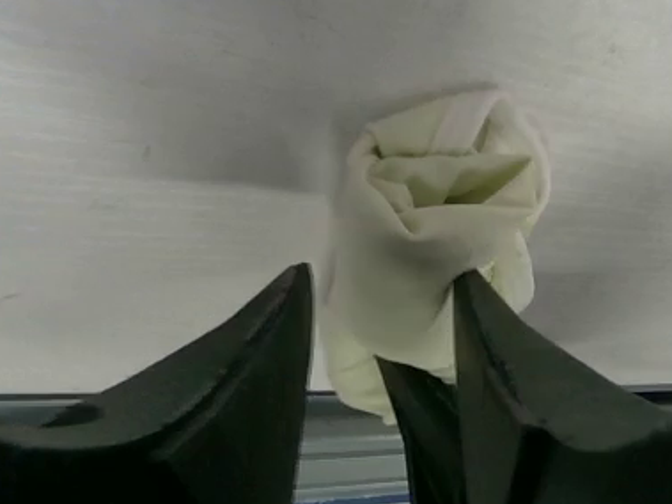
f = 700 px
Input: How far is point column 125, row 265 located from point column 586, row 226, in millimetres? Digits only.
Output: 127
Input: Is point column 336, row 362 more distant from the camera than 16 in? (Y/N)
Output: N
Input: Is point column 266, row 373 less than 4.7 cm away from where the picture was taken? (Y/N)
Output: N
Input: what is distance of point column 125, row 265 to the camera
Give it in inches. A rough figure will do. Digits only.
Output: 7
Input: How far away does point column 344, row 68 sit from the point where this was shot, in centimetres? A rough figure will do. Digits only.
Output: 14
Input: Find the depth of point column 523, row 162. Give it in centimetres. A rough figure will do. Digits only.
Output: 15
